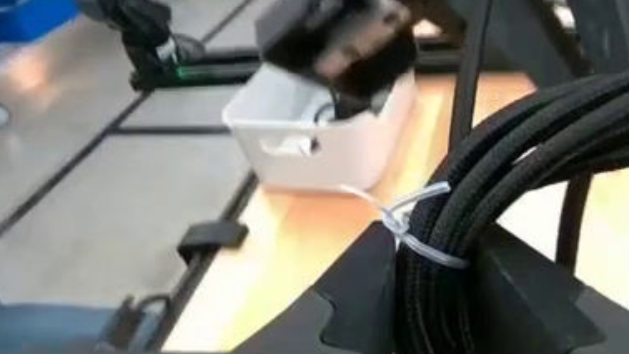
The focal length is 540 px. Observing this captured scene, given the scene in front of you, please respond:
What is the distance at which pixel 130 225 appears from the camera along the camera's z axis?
1919mm

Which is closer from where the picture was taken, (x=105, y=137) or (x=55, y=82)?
(x=105, y=137)

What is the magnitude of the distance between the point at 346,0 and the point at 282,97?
37.7 centimetres

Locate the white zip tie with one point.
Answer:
(438,255)

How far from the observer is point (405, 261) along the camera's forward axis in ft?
0.294

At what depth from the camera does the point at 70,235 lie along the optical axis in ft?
6.452

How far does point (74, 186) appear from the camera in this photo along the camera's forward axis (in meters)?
2.211

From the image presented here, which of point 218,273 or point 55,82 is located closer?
point 218,273

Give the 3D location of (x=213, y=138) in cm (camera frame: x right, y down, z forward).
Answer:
(-40.4, -15.9, 224.0)

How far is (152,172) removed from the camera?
7.082ft

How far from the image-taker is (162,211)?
193.2 cm

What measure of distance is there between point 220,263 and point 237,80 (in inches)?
12.62

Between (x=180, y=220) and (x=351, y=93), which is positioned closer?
(x=351, y=93)

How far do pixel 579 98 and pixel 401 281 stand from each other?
4.3cm

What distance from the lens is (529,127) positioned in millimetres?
86

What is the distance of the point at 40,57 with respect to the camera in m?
3.532

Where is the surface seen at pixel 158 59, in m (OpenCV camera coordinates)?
(-0.205, -0.158, 0.731)

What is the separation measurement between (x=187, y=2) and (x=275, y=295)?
142.09 inches
